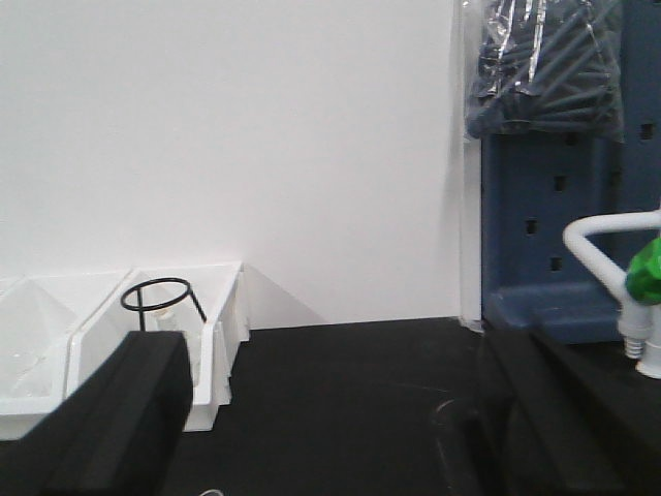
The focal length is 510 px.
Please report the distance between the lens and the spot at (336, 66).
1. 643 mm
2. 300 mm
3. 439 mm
1
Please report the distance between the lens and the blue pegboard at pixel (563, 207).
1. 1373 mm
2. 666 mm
2
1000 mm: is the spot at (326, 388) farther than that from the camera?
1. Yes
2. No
2
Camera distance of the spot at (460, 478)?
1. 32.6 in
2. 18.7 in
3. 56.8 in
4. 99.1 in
2
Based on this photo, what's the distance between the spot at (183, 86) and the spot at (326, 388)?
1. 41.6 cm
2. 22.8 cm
1
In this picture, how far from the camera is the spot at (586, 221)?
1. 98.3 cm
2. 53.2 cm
2
